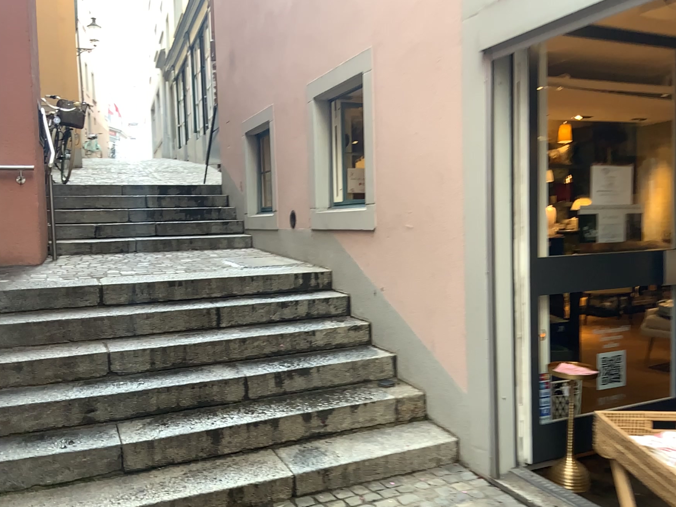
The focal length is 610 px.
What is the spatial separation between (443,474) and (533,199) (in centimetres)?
153

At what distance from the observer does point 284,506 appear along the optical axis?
2.89 meters

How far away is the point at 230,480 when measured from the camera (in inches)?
117

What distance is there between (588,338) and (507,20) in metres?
1.76

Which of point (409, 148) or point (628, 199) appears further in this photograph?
point (409, 148)

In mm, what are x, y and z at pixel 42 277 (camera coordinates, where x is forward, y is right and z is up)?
(4242, -2061, -171)

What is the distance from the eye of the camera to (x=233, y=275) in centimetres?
474

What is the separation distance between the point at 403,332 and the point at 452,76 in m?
1.61

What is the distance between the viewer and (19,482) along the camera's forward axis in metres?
2.81

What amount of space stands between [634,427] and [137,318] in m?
3.14

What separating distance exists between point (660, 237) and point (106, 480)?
331cm

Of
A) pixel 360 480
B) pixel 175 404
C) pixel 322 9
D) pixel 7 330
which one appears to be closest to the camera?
pixel 360 480

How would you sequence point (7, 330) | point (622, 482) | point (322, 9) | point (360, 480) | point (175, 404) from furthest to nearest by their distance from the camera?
point (322, 9), point (7, 330), point (175, 404), point (360, 480), point (622, 482)

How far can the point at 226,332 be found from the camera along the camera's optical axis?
13.4ft

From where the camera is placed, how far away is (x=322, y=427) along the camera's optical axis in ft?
11.3

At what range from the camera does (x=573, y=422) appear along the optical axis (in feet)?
11.1

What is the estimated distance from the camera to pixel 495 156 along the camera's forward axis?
3115 mm

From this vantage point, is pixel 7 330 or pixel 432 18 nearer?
pixel 432 18

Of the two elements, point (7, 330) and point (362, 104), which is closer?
point (7, 330)

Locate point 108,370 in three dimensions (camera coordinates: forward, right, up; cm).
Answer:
(360, -136, -69)

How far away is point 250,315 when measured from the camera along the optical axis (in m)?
4.44

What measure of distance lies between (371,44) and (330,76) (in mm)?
608

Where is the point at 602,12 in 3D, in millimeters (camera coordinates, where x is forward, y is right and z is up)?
(2387, 1018, 929)
